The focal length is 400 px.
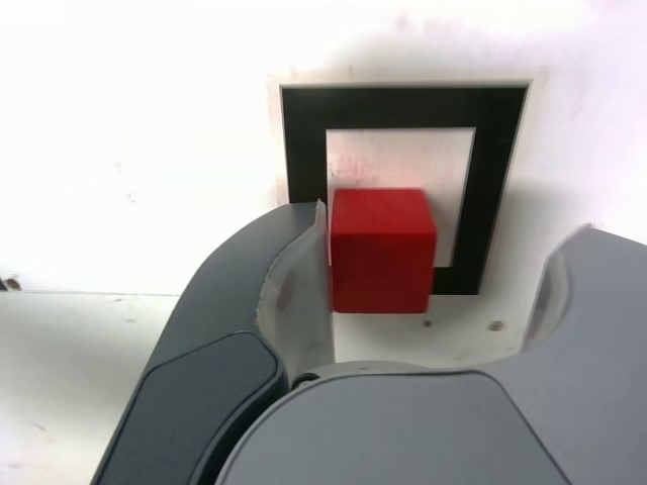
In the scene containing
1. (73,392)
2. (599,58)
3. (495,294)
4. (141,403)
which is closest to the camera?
(141,403)

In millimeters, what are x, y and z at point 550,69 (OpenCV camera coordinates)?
(87, -66, 148)

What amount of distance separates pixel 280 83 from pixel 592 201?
0.147 meters

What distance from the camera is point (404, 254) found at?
5.84 inches

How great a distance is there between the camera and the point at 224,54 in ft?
0.501

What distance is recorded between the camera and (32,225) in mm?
202

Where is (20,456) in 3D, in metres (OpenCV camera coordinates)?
(-0.251, 0.179, 0.328)

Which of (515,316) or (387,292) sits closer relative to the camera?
(387,292)

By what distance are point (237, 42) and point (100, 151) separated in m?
0.081

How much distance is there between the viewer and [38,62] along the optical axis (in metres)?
0.158

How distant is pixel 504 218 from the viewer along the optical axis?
183 millimetres

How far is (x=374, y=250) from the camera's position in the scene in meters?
0.148

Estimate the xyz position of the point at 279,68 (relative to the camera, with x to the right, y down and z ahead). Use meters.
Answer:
(-0.016, -0.069, 0.154)

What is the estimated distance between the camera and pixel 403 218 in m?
0.154

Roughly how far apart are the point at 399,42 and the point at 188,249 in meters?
0.137

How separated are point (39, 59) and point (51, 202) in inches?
2.68

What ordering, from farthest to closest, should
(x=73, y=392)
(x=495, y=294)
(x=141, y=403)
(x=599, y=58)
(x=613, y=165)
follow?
(x=73, y=392)
(x=495, y=294)
(x=613, y=165)
(x=599, y=58)
(x=141, y=403)

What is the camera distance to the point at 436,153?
16.9 centimetres

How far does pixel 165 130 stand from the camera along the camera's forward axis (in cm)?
17.1

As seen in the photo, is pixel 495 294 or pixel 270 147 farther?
pixel 495 294

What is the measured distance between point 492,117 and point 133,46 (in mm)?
145

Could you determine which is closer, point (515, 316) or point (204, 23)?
point (204, 23)
